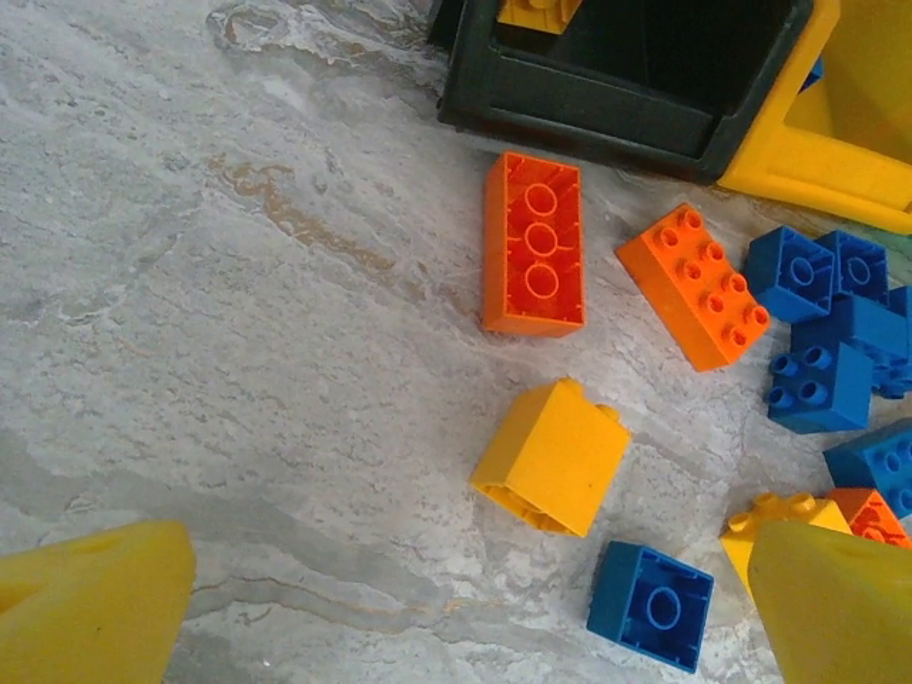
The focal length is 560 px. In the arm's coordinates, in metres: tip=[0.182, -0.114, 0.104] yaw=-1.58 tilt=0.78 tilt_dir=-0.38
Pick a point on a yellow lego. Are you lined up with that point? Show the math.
Yellow lego: pixel (549, 463)
Going straight down, the gripper lands at: (370, 526)
Error right in the image ≈ 0.050 m
Error up in the image ≈ 0.019 m
Image right, in the arm's axes = (cos(yaw), sin(yaw)) = (cos(-1.58), sin(-1.58)) = (-0.009, -1.000)
Image up, in the arm's axes = (-sin(yaw), cos(yaw)) = (1.000, -0.009)
Move = error right × image right + error up × image up = 0.050 × (-0.009, -1.000) + 0.019 × (1.000, -0.009) = (0.019, -0.050) m
Goal = tip + move = (0.182, -0.114) + (0.019, -0.050) = (0.201, -0.164) m
Length of the move = √(0.019² + (-0.050)²) = 0.053 m
Lined up (within 0.02 m)? 0.053 ≥ 0.02, so no
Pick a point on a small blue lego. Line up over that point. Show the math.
Small blue lego: pixel (821, 385)
Going straight down, the gripper lands at: (370, 526)
Error right in the image ≈ 0.175 m
Error up in the image ≈ 0.052 m
Image right, in the arm's axes = (cos(yaw), sin(yaw)) = (cos(-1.58), sin(-1.58)) = (-0.009, -1.000)
Image up, in the arm's axes = (-sin(yaw), cos(yaw)) = (1.000, -0.009)
Move = error right × image right + error up × image up = 0.175 × (-0.009, -1.000) + 0.052 × (1.000, -0.009) = (0.050, -0.175) m
Goal = tip + move = (0.182, -0.114) + (0.050, -0.175) = (0.232, -0.289) m
Length of the move = √(0.050² + (-0.175)²) = 0.182 m
Already lined up (within 0.02 m)? 0.182 ≥ 0.02, so no
